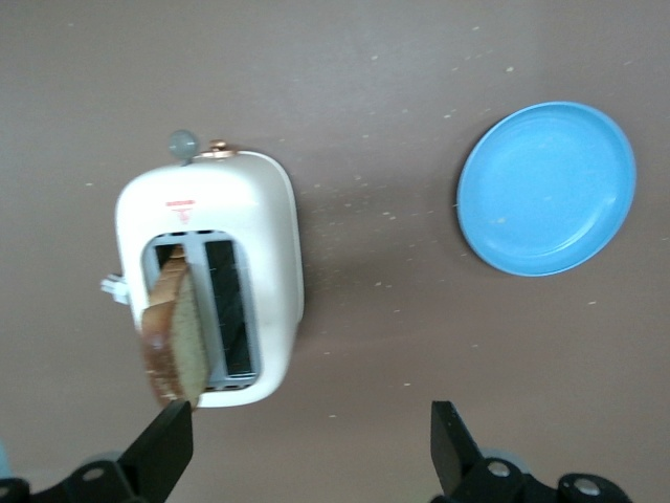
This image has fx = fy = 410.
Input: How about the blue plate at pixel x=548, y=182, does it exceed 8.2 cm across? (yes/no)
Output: yes
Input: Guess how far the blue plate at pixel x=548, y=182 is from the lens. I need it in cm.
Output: 47.1 cm
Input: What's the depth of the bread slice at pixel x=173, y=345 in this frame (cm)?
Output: 28.2 cm
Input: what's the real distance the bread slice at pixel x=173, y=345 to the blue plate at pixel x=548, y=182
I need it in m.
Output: 0.433 m
